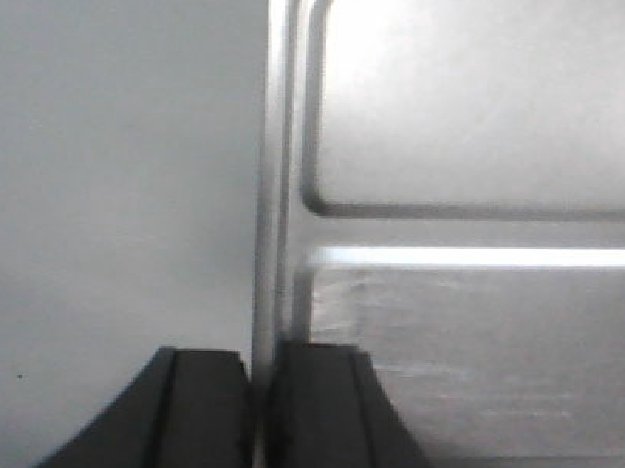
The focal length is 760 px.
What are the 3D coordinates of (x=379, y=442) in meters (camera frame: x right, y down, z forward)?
(0.008, 0.025, 0.093)

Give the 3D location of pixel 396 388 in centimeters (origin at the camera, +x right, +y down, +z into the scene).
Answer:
(1.5, 2.9, 14.4)

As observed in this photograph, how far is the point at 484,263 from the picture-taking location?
0.483 feet

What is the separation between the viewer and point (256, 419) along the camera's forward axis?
0.110 metres

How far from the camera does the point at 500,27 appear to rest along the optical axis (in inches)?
4.77

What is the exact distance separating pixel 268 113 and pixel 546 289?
0.069 m

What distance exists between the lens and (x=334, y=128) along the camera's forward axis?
11.8cm

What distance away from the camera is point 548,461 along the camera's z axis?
154 millimetres

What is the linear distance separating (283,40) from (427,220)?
35 mm

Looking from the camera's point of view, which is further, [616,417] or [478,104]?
[616,417]

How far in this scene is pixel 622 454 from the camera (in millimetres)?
159

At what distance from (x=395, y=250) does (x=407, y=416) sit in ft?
0.113

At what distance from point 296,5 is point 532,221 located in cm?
6.5

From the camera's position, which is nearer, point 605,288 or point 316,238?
point 316,238

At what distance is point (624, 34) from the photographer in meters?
0.125

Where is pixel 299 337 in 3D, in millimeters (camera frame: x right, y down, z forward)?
(-2, 16, 118)

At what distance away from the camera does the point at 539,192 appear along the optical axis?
0.482 feet

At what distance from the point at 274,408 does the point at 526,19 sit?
7.0cm

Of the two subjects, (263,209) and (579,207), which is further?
(579,207)

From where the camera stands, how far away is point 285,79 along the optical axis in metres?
0.113
